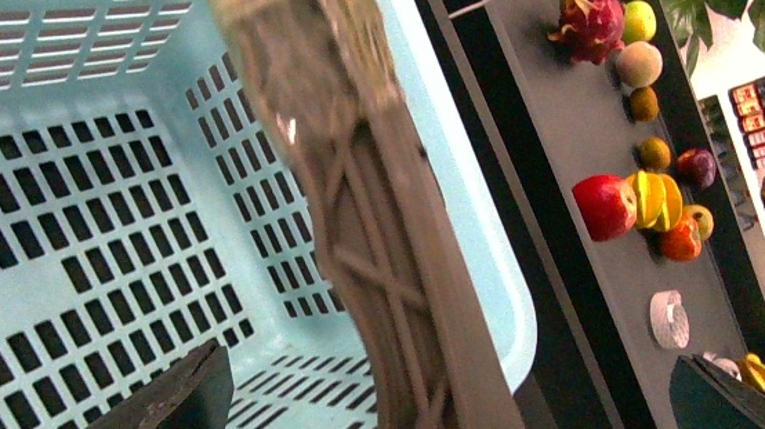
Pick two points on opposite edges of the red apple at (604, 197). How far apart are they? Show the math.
Real span ≈ 9.1 cm
Opposite edges: (596, 176), (620, 234)
Apparent span = √((620 − 596)² + (234 − 176)²) = 63 px
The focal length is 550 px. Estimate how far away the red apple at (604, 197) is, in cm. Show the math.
Distance = focal length × real span / apparent span = 550 × 9.1 / 63 = 79.4 cm
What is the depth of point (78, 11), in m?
0.27
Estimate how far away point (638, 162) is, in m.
1.06
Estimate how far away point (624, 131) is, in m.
1.04
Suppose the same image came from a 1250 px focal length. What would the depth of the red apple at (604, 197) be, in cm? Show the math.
Distance = focal length × real span / apparent span = 1250 × 9.1 / 63 = 180.6 cm
